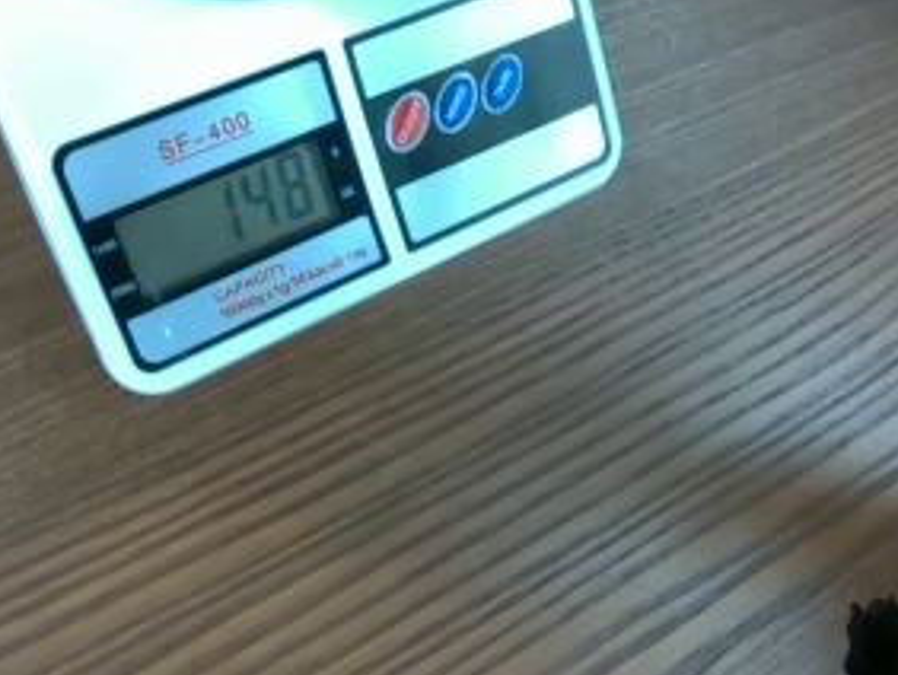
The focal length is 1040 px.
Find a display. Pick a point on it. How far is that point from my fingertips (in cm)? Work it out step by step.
Where the fingertips would meet: at (388, 648), depth ≈ 9.5 cm
Display: at (208, 230), depth ≈ 24.0 cm
Forward = object depth − fingertip depth = 24.0 − 9.5 = 14.5 cm
Right of the fingertips ≈ -4.3 cm
Down from the fingertips ≈ -4.6 cm
Straight-line distance = √(forward² + right² + down²) = √(14.5² + (-4.3)² + (-4.6)²) = 15.8 cm
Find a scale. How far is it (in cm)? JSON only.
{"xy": [291, 125], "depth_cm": 24.4}
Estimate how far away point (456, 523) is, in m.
0.292
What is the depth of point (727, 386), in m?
0.330
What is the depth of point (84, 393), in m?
0.248
